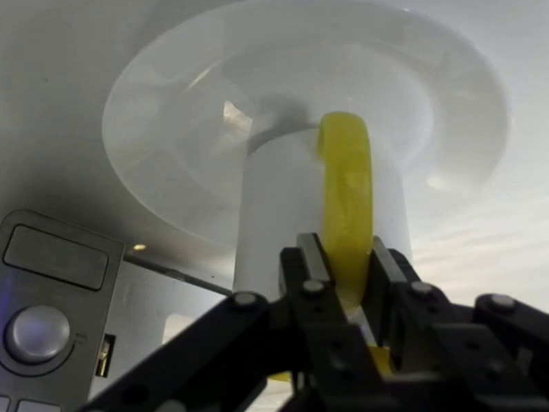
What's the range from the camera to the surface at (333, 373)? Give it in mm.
Maybe 88 mm.
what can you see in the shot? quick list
A mug held in a black gripper, a saucer or plate under it, and a grey panel with a round knob at the lower left.
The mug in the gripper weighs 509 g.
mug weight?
509 g
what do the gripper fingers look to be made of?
They look like black plastic links joined with metal pins or screws.
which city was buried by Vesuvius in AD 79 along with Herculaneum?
Pompeii
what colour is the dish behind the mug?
It's white.
